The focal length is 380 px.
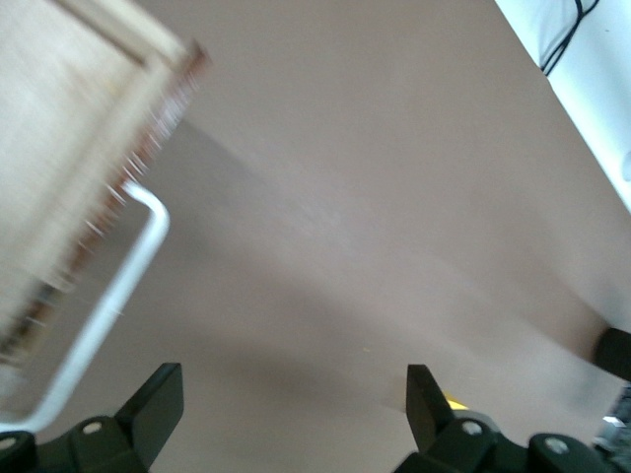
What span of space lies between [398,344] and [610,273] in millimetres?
525

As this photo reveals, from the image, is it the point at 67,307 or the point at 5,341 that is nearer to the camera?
the point at 5,341

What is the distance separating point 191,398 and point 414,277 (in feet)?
1.060

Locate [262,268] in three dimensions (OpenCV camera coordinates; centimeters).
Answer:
(-6.3, 3.2, 43.5)

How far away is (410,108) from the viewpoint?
18.71 inches

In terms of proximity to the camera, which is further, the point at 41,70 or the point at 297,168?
the point at 297,168

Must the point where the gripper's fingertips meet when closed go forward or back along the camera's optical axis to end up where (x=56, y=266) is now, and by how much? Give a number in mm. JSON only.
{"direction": "forward", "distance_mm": 33}

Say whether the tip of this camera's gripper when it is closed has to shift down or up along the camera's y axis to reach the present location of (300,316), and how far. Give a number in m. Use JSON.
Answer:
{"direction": "down", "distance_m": 0.031}

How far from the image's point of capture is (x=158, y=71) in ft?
0.663

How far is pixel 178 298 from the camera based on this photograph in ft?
1.314

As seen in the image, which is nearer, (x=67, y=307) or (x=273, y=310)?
(x=67, y=307)

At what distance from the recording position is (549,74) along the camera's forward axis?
56.4 centimetres

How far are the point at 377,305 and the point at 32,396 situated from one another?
389 millimetres

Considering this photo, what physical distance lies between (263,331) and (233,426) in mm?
123

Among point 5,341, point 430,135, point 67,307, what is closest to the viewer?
point 5,341

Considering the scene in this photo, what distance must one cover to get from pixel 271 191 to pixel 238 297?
0.124m

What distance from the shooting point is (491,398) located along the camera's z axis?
0.670m

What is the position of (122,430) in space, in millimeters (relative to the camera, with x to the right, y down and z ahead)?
(-57, 55, 110)

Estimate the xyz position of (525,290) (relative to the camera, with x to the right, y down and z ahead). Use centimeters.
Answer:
(35.5, 8.5, 65.1)

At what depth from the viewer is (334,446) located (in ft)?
1.757

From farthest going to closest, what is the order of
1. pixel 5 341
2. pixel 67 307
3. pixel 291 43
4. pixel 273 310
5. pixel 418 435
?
pixel 273 310
pixel 291 43
pixel 67 307
pixel 5 341
pixel 418 435

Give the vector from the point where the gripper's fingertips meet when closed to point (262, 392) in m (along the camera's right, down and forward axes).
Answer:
(-0.058, 0.125, 0.304)

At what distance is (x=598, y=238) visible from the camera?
71.6 cm

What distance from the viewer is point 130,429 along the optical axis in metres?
0.112

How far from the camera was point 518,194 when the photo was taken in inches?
23.34

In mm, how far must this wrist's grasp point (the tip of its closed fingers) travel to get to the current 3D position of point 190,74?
164

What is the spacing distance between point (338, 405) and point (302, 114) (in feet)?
1.254
